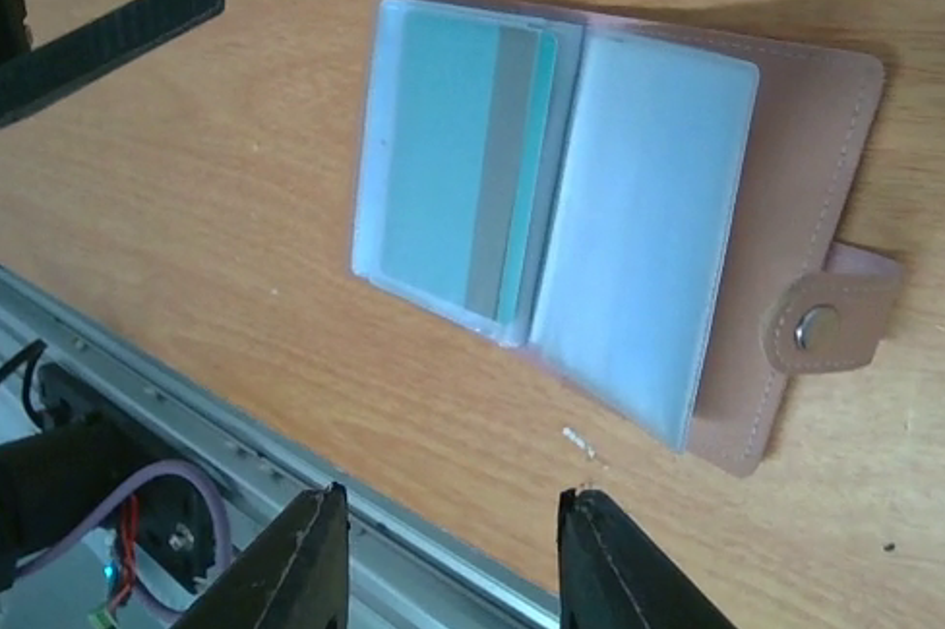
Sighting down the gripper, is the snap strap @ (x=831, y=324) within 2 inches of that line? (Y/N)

N.

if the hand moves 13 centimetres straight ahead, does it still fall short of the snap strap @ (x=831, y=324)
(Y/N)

N.

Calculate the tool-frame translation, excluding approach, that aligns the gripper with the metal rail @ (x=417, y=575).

Left: 1.4 centimetres; down: 17.1 centimetres.

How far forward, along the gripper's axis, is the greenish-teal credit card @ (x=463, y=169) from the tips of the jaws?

Around 14.5 centimetres.

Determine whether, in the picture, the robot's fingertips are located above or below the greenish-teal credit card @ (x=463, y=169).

Below.

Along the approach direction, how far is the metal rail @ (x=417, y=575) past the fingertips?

Around 14.4 centimetres.

